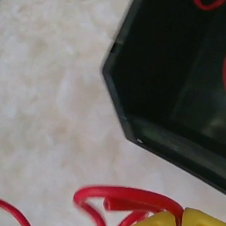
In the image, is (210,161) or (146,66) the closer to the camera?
(210,161)

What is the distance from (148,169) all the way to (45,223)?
0.434 ft

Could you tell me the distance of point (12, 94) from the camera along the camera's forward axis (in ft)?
1.473

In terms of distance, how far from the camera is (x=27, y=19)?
1.562 feet

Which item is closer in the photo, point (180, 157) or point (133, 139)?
point (180, 157)

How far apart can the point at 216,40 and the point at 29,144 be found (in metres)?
0.242

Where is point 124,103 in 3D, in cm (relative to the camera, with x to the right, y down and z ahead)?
(0.9, -0.6, 23.0)

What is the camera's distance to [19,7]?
1.641 ft

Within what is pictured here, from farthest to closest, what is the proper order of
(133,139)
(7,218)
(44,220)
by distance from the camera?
(7,218) → (44,220) → (133,139)

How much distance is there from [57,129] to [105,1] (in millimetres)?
148

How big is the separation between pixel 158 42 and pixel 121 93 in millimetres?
44

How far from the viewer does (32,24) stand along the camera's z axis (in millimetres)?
461

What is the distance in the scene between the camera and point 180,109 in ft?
0.856

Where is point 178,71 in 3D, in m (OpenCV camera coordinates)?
(0.050, -0.032, 0.249)

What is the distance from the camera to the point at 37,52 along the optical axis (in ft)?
1.427

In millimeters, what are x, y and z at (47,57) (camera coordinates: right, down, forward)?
(-77, -67, 418)

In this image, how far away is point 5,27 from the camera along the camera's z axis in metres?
0.515

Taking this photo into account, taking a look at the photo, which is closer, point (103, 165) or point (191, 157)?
point (191, 157)

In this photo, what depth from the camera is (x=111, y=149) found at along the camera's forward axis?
30.7 cm

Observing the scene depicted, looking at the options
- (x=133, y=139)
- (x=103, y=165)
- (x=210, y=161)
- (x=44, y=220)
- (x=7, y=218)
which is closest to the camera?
(x=210, y=161)

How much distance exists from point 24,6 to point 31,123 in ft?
0.607

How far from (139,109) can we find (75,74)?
0.489ft

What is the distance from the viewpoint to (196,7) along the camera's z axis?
0.781 ft
